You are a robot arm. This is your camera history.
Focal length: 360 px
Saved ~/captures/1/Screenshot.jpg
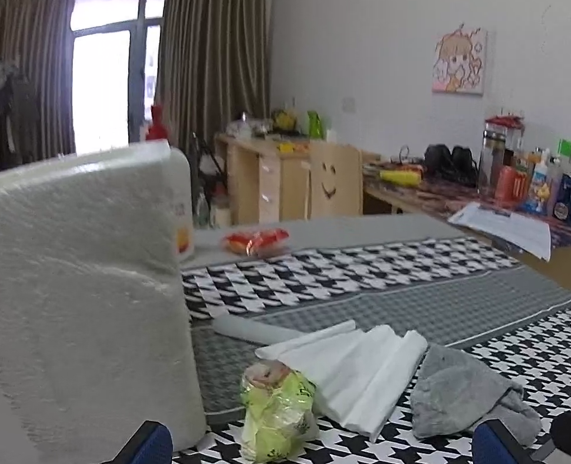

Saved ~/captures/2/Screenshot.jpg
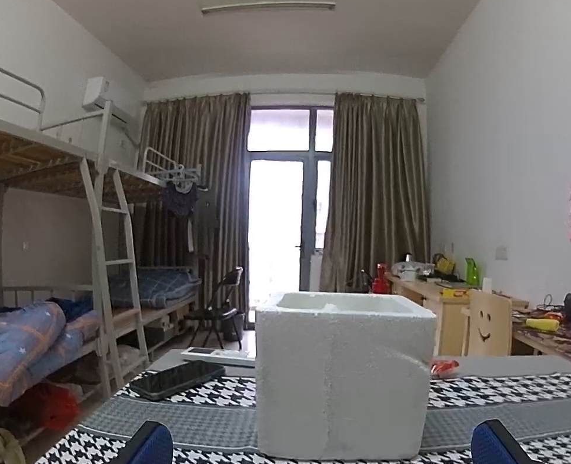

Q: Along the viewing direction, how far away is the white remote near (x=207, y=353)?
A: Approx. 0.668 meters
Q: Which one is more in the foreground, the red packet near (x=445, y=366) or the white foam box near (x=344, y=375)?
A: The white foam box
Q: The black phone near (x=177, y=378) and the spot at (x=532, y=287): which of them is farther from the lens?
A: The spot at (x=532, y=287)
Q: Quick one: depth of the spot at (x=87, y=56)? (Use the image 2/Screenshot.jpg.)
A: Approx. 2.927 meters
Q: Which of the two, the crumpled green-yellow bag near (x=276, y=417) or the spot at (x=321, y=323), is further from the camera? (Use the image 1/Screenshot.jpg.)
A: The spot at (x=321, y=323)
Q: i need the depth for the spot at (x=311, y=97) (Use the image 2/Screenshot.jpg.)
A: Approx. 4.112 meters
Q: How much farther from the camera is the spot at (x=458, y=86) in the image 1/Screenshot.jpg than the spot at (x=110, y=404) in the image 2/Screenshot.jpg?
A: 0.870 meters
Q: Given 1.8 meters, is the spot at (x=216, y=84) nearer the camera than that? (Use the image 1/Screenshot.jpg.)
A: No
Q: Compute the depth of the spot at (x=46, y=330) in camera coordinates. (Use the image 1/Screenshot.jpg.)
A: Approx. 0.131 meters
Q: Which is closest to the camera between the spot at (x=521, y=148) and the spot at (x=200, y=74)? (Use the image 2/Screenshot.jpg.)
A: The spot at (x=521, y=148)
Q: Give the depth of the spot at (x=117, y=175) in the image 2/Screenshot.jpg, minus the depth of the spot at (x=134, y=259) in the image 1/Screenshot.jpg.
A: 1.974 meters
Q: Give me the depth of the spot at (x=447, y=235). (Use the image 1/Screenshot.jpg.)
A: Approx. 0.591 meters
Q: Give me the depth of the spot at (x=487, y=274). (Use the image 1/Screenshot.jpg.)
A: Approx. 0.436 meters
